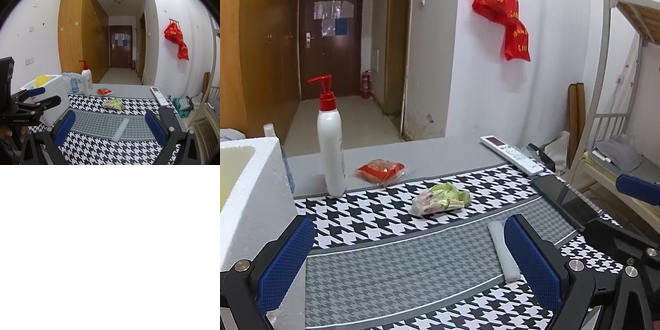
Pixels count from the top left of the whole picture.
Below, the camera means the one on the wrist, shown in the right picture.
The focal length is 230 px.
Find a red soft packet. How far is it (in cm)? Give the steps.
Pixel: (381, 171)
Endpoints: (357, 169), (400, 175)
Size in the image = √((400 − 357)² + (175 − 169)²) = 43 px
Physical size ≈ 8.3 cm
Depth = focal length × physical size / size in the image = 230 × 8.3 / 43 = 44.4 cm
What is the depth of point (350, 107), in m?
3.236
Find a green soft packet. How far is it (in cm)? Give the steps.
Pixel: (440, 199)
Endpoints: (435, 184), (442, 213)
Size in the image = √((442 − 435)² + (213 − 184)²) = 30 px
Physical size ≈ 4.8 cm
Depth = focal length × physical size / size in the image = 230 × 4.8 / 30 = 36.8 cm
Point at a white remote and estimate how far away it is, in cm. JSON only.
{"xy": [513, 155], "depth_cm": 50.4}
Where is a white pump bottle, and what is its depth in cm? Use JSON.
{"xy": [332, 147], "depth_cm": 33.7}
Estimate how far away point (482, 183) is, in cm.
43.7
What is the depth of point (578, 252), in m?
0.264
